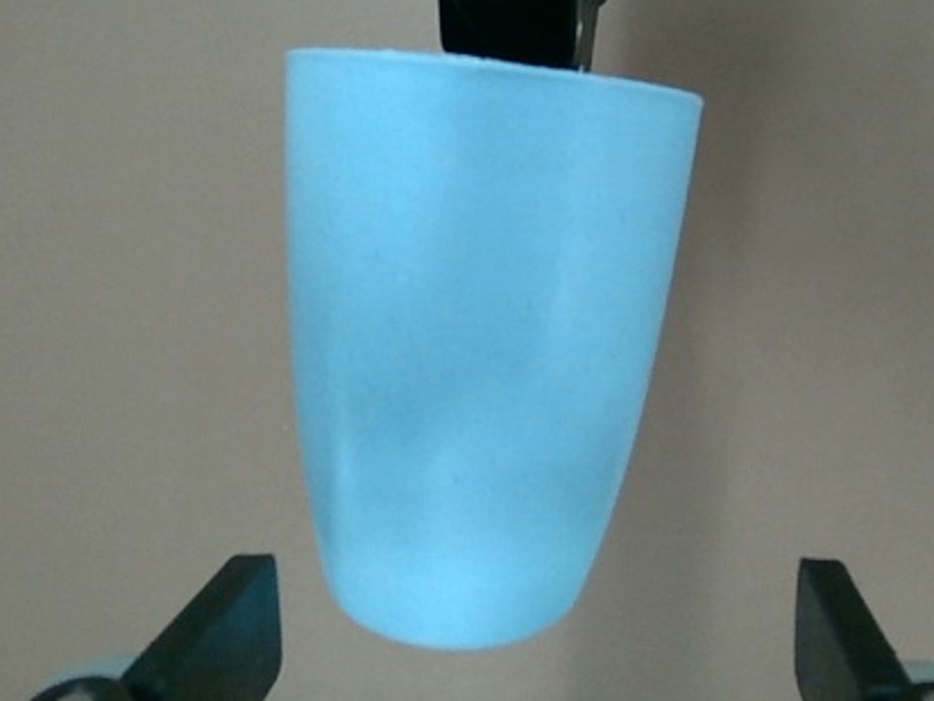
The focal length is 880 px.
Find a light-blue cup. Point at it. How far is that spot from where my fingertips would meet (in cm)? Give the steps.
Where the fingertips would meet: at (536, 612), depth ~ 16.4 cm
Light-blue cup: at (486, 212), depth ~ 14.2 cm
Forward = object depth - fingertip depth = 14.2 - 16.4 = -2.2 cm
Right of the fingertips ~ -0.7 cm
Down from the fingertips ~ -7.3 cm
Total distance = sqrt(forward**2 + right**2 + down**2) = sqrt((-2.2)**2 + (-0.7)**2 + (-7.3)**2) = 7.7 cm
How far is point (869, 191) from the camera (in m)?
0.50
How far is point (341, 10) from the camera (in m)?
0.50
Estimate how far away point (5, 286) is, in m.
0.49
